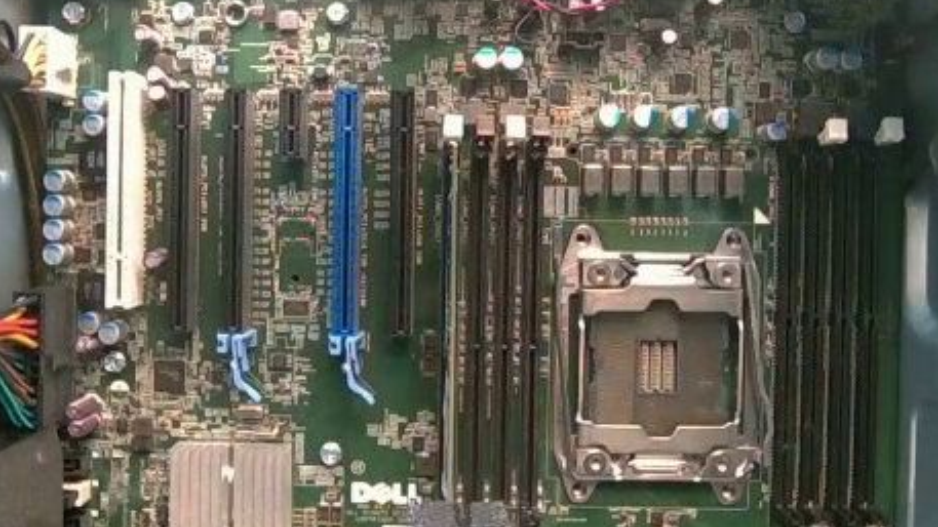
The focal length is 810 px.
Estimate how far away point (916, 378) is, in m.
0.292
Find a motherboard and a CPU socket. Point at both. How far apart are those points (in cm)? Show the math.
Motherboard: pixel (434, 238), depth ~ 30.4 cm
CPU socket: pixel (657, 370), depth ~ 30.0 cm
Difference across the image ~ 9.6 cm
Depth difference = 30.4 - 30.0 = 0.4 cm
Distance = sqrt(difference across the image**2 + depth difference**2) = sqrt(9.6**2 + 0.4**2) = 9.6 cm
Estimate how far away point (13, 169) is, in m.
0.299
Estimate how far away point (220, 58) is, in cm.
30.5
